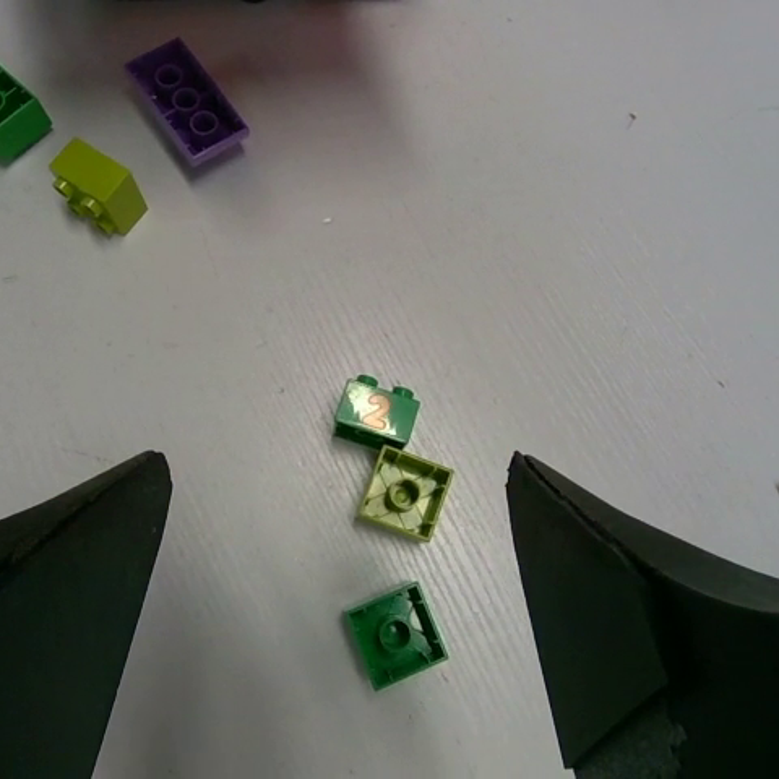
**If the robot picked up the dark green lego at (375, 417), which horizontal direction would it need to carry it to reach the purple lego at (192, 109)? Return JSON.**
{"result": "left"}

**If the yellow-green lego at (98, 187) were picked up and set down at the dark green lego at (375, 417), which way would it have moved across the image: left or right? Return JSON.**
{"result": "right"}

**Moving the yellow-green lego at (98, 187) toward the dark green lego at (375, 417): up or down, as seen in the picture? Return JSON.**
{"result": "down"}

